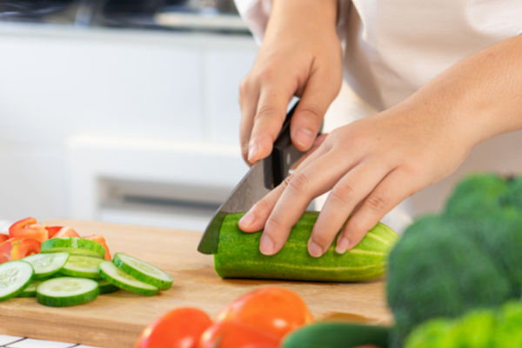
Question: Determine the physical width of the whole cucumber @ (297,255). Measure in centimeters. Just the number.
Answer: 5.5

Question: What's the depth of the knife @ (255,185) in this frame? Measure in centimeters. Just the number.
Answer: 76.0

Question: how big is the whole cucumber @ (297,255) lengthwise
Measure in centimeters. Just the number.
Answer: 13.9

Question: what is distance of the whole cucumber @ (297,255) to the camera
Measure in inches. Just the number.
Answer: 27.1

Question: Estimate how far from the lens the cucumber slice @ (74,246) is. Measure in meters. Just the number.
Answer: 0.697

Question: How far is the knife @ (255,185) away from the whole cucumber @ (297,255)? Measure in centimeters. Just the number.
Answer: 9.7

